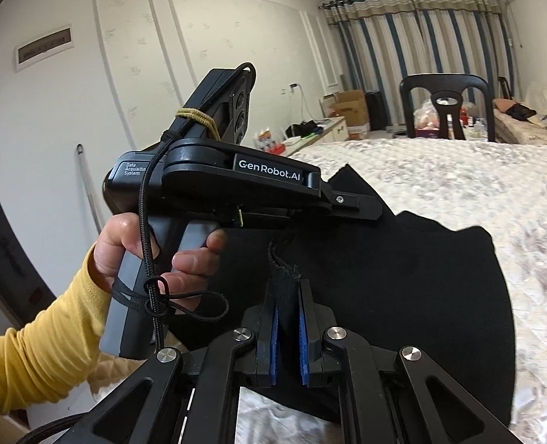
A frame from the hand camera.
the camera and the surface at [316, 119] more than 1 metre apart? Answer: yes
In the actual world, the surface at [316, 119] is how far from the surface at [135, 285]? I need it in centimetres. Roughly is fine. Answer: 318
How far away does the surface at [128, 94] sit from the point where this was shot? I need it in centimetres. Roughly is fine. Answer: 115
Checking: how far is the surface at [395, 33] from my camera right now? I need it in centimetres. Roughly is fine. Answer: 263
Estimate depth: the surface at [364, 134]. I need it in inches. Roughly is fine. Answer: 123
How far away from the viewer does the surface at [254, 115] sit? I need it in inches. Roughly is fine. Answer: 80
